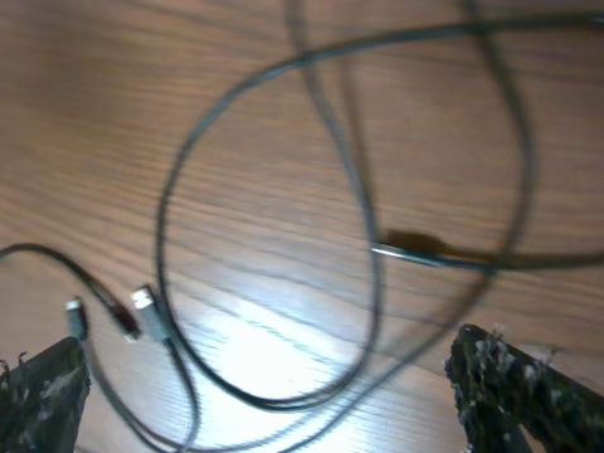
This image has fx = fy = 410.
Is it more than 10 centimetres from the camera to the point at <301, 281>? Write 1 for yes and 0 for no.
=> 1
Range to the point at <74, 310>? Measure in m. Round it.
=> 0.30 metres
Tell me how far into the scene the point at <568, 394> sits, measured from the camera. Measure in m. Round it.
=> 0.07 metres
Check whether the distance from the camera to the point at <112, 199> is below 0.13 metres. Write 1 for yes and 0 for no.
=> 0
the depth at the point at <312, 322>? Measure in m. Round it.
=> 0.27 metres
